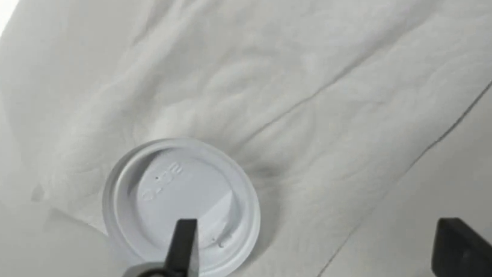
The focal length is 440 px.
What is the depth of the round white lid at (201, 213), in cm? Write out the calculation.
Actual size ≈ 10.0 cm
Endpoints: (105, 187), (259, 229)
Apparent size = √((259 − 105)² + (229 − 187)²) = 160 px
Depth = focal length × actual size / apparent size = 440 × 10.0 / 160 = 27.5 cm
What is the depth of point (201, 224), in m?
0.278
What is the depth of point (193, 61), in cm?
24.4
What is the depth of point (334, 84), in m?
0.237
